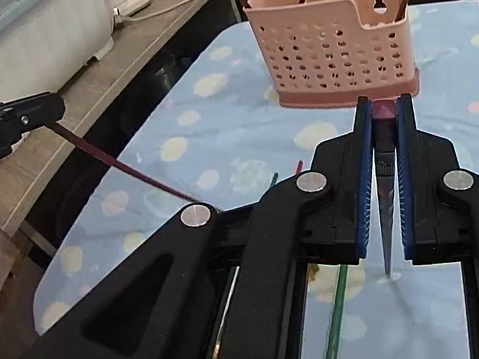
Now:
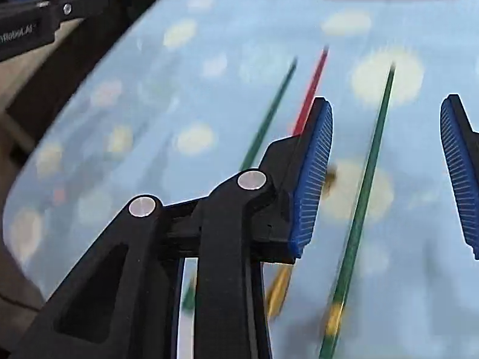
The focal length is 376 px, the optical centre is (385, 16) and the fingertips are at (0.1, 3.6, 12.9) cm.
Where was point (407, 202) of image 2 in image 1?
[377, 280]
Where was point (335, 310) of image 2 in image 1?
out of view
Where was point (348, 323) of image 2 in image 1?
out of view
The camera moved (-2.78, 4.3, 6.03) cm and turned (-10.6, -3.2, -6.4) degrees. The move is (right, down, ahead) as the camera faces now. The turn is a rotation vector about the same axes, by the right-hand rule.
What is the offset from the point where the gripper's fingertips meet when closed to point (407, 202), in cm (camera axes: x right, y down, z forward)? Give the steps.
Same point in image 1: (377, 280)
Lens distortion: too large to triangulate
Depth by eye: about 22.8 cm
Right of the camera: about 1.5 cm
Down from the camera: about 12.4 cm
Offset = (right, down, depth) - fingertips = (1.5, 12.4, 22.8) - (0.1, 3.6, 12.9) = (1.4, 8.8, 9.9) cm
Would the fingertips close on that exact spot? no
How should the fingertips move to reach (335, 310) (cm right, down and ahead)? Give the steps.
Same point in image 1: out of view, so can't triangulate
Depth by eye: about 16.8 cm
Right of the camera: about -2.9 cm
Down from the camera: about 17.2 cm
Offset = (right, down, depth) - fingertips = (-2.9, 17.2, 16.8) - (0.1, 3.6, 12.9) = (-3.0, 13.6, 3.9) cm
Would the fingertips close on that exact spot? no
